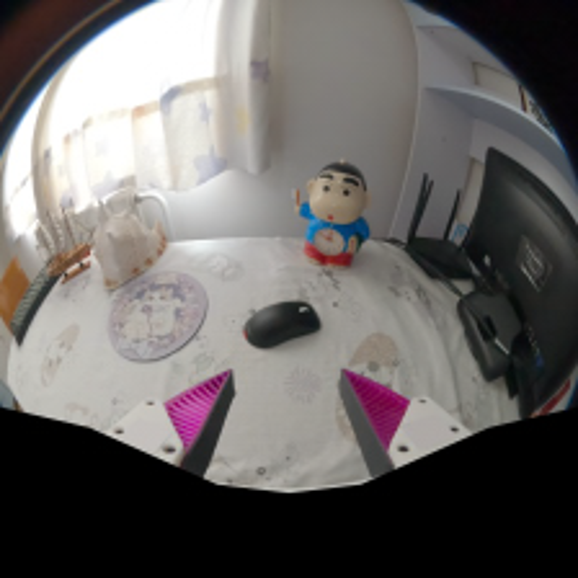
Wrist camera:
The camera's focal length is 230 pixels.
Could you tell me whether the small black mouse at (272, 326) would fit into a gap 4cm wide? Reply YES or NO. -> NO
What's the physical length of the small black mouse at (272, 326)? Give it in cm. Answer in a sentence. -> End to end, the small black mouse at (272, 326) spans about 11.9cm.
